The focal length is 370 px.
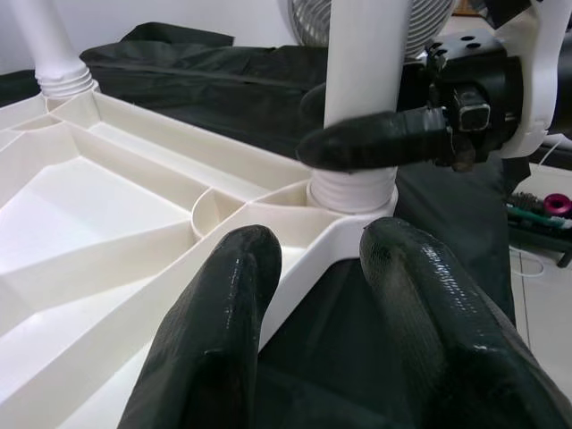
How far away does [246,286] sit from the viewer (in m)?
0.069

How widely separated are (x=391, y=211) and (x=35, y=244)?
235mm

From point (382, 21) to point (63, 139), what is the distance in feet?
0.938

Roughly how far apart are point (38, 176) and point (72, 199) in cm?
5.1

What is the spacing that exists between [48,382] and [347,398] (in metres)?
0.127

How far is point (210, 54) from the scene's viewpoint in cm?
52.5

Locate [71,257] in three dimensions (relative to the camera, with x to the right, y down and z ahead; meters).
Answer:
(-0.119, 0.023, 0.192)

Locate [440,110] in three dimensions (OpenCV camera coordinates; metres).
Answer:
(0.067, -0.047, 0.161)

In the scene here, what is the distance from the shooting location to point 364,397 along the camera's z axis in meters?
0.168

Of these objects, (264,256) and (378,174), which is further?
(378,174)

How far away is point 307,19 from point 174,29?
232mm

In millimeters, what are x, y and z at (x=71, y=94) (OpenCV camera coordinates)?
(-211, -116, 341)

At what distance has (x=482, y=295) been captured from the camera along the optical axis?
0.206ft

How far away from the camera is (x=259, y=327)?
0.077 m

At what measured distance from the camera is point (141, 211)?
0.851 feet

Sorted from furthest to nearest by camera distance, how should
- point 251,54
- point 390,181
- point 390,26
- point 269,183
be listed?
point 251,54, point 269,183, point 390,181, point 390,26

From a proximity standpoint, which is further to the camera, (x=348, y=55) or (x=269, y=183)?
(x=269, y=183)

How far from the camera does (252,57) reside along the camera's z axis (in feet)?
1.697

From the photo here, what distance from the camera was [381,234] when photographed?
3.55 inches

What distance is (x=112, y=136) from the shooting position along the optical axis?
0.341 meters

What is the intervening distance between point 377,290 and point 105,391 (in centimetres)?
13.9

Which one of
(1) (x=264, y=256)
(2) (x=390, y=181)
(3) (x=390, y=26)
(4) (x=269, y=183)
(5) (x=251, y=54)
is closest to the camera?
(1) (x=264, y=256)
